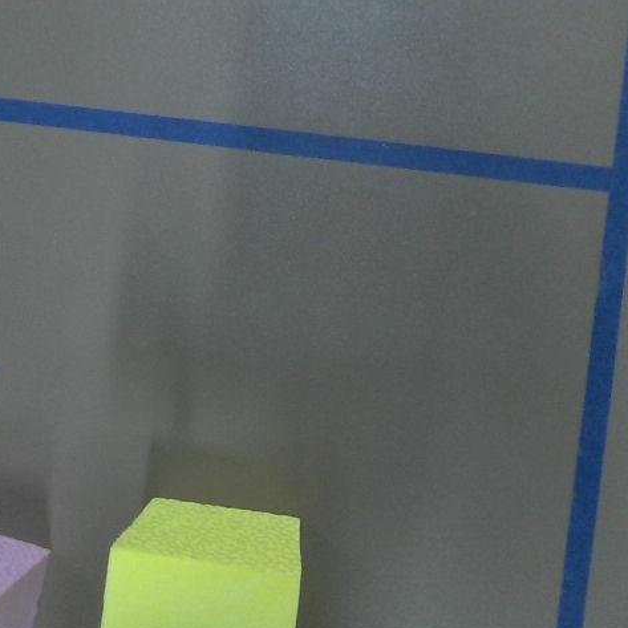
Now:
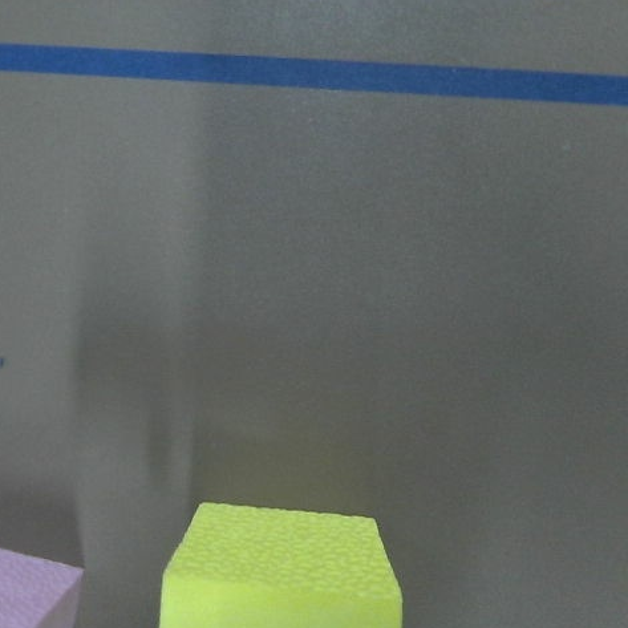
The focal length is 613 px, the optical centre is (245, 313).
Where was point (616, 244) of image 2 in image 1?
[512, 298]
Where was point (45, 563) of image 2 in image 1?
[18, 543]
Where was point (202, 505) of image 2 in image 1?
[154, 499]
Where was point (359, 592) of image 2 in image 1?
[265, 569]
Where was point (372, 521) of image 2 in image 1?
[297, 519]
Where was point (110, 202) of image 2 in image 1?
[93, 238]
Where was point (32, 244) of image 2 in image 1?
[25, 270]
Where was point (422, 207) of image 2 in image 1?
[353, 258]
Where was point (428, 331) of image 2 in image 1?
[353, 361]
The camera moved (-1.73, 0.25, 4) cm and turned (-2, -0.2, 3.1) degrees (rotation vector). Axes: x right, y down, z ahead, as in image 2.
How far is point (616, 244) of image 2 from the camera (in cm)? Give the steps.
Match in image 1: (512, 298)
Lens distortion: small
Without the rotation = (512, 298) rotated by (2, 0.2, -3.1) degrees = (513, 262)
Shift in x = 513 − 616 = -103 px
Pixels from centre = 513 − 245 = 268 px
Depth = (focal length × move right − pixels from centre × move ahead) / shift = (613 × (-1.73) − 268 × 4) / (-103) = (-1060.49 − 1072) / (-103) = -2132.49 / (-103) = 20.7 cm
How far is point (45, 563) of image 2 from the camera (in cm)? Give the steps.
Match in image 1: (18, 543)
Lens distortion: small
Without the rotation = (18, 543) rotated by (2, 0.2, -3.1) degrees = (35, 530)
Shift in y = 530 − 563 = -33 px
Pixels from centre = 530 − 313 = 217 px
Depth = (focal length × move down − pixels from centre × move ahead) / shift = (613 × 0.25 − 217 × 4) / (-33) = (153.25 − 868) / (-33) = -714.75 / (-33) = 21.7 cm
